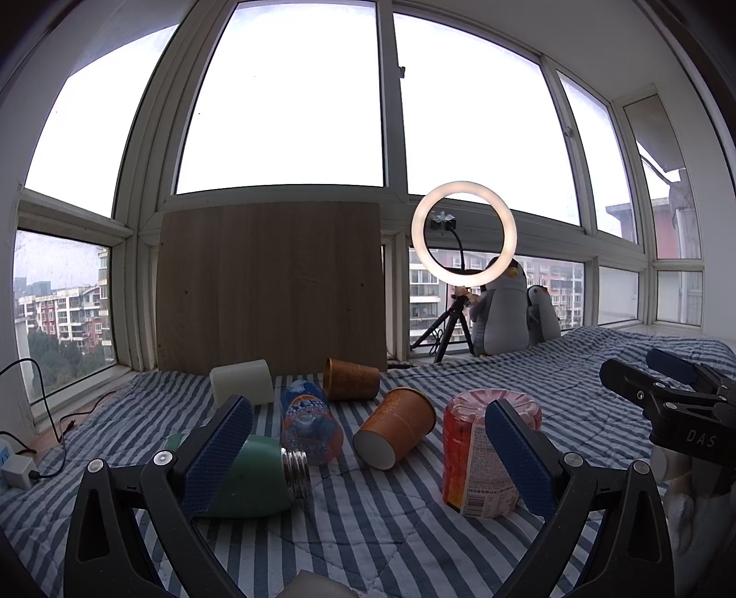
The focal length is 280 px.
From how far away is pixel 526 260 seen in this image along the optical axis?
879 millimetres

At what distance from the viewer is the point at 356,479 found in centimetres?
25.2

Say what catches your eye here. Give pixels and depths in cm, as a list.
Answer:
- white cup (242, 382): 39.9 cm
- wooden board (271, 285): 59.9 cm
- blue-orange bottle (311, 423): 27.3 cm
- green flask (248, 478): 17.4 cm
- orange-and-red plastic cup (483, 453): 17.6 cm

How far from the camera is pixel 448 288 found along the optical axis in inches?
27.90

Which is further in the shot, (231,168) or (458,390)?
(231,168)

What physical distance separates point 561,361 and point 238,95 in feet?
3.850

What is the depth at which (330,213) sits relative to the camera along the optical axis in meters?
0.633

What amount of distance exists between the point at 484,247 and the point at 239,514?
2.666 ft

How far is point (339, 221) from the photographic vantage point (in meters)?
0.637

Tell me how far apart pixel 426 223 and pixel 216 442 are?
2.223 ft

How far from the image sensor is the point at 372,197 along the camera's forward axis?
0.688 meters

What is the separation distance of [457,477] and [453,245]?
2.046 feet

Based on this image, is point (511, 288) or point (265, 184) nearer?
point (265, 184)

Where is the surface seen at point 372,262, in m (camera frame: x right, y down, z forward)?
(0.008, -0.120, 0.651)

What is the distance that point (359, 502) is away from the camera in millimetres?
215

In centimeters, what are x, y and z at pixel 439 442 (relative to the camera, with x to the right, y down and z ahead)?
(8.6, 15.9, 31.7)

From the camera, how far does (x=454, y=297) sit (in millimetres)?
694

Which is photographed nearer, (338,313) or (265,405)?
(265,405)
